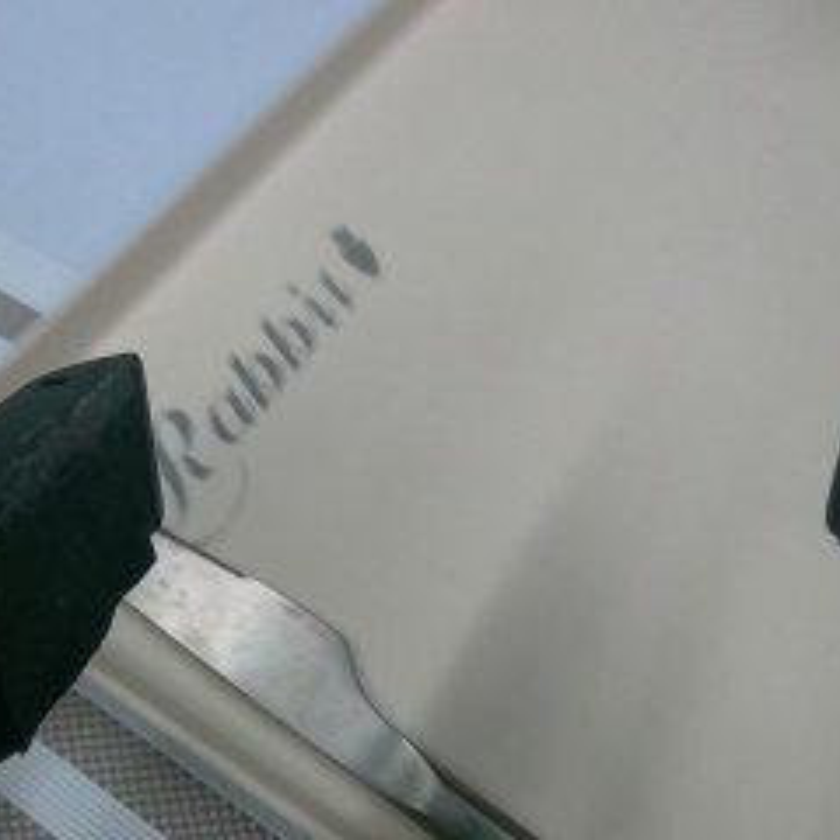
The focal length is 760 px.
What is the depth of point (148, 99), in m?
0.246
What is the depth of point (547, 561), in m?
0.170
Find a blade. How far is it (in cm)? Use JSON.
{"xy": [225, 617], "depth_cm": 16.2}
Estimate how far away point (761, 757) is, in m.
0.152
